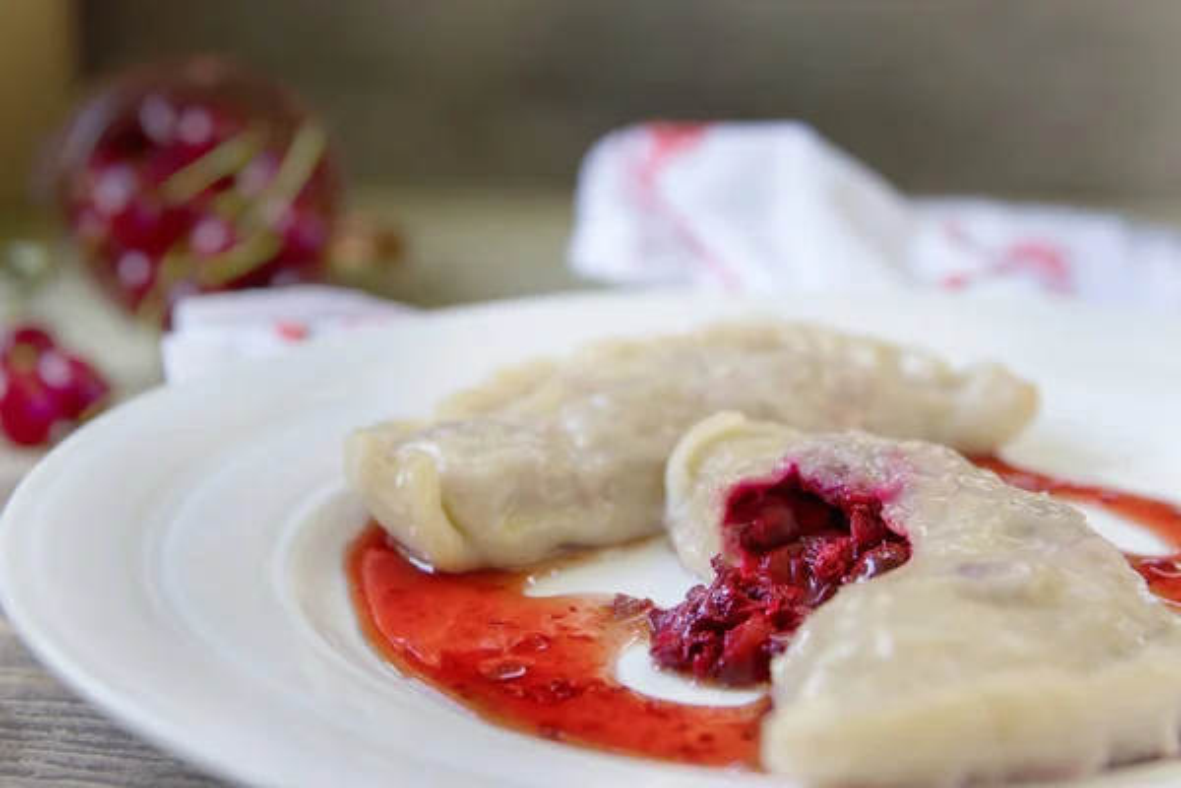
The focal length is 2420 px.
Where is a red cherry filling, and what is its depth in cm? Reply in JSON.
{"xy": [772, 578], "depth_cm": 33.3}
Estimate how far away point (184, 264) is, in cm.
49.3
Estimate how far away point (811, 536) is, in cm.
34.0
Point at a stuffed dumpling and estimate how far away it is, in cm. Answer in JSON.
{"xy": [630, 424], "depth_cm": 36.7}
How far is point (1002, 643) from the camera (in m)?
0.29
